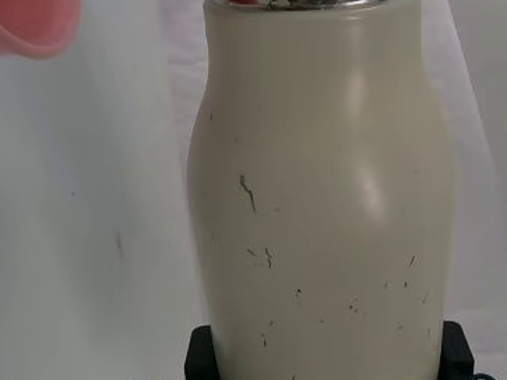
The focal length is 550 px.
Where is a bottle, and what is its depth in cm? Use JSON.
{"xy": [319, 176], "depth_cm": 12.1}
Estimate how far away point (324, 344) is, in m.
0.140
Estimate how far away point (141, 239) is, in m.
0.385
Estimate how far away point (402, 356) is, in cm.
14.5
